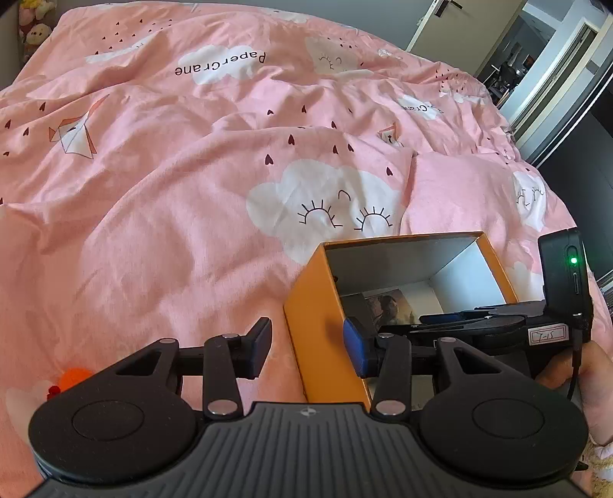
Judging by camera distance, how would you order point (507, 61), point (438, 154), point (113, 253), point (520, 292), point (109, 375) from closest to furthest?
point (109, 375)
point (113, 253)
point (520, 292)
point (438, 154)
point (507, 61)

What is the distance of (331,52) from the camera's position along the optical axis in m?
0.585

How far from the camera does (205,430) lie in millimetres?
53

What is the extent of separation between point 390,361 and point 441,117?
2.333 feet

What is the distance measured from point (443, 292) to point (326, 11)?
5.456ft

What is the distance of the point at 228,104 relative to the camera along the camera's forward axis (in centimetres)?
39.9

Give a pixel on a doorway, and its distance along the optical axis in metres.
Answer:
(509, 72), 2.520 metres

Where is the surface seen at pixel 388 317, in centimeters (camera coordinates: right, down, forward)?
(8.7, 6.6, 29.8)

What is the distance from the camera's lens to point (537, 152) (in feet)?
4.338

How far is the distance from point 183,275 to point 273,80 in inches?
14.15

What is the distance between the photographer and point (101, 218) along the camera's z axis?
0.763 ft

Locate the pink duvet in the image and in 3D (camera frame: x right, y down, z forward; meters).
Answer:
(153, 191), at (-0.156, -0.066, 0.254)

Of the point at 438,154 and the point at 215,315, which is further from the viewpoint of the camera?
the point at 438,154

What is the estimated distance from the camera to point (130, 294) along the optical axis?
0.208 m

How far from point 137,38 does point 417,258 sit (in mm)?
758

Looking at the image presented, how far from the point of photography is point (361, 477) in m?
0.041

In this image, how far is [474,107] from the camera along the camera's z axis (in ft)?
2.327

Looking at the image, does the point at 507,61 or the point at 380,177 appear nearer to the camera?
the point at 380,177

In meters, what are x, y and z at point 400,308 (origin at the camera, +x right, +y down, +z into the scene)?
(0.105, 0.060, 0.312)
